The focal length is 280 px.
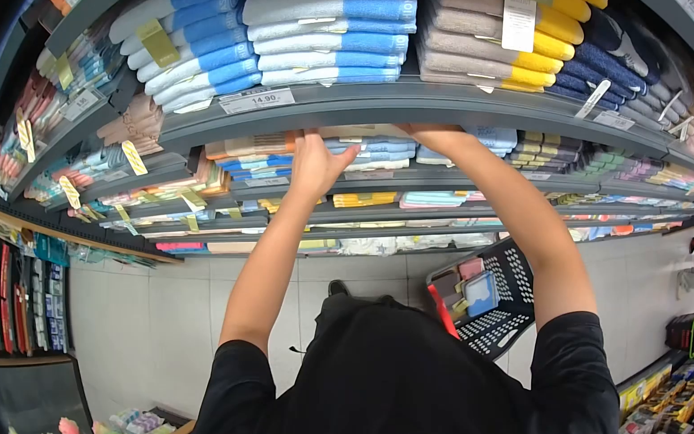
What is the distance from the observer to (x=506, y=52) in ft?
0.789

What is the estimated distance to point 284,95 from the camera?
12.35 inches

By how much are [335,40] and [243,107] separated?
5.81 inches

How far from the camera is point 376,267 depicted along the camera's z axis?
165.1 centimetres

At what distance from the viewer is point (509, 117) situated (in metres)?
0.432

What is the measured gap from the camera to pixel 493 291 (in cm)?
130.2

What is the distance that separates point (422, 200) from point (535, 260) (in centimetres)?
48.3

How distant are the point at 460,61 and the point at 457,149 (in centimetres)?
14.1

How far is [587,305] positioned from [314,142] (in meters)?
0.431

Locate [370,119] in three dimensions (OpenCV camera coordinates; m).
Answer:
(0.038, -0.172, 0.463)

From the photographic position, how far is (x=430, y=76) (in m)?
0.312

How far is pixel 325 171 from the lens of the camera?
0.407 meters

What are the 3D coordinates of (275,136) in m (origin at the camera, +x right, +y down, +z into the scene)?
(-0.130, -0.145, 0.472)

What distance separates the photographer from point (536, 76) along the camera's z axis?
26.5cm

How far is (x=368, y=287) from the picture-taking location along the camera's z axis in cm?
156.9

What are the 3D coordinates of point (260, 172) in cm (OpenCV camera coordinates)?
(-19.6, -10.0, 59.2)
